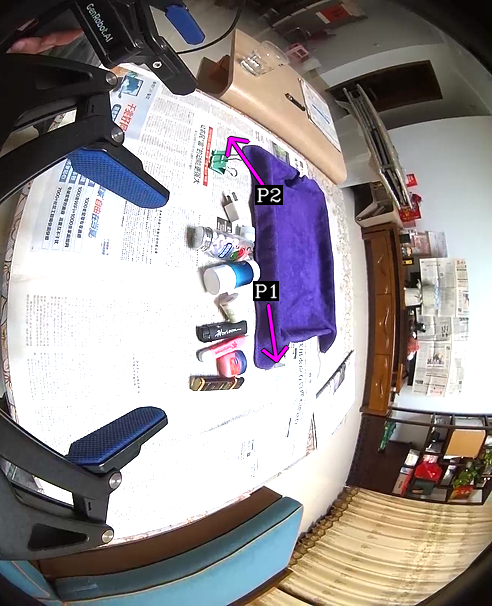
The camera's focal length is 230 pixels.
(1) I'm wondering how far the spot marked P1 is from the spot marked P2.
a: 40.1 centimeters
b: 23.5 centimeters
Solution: a
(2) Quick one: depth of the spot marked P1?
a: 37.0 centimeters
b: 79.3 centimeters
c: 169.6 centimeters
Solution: a
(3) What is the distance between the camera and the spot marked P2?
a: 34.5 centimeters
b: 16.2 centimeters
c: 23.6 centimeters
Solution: a
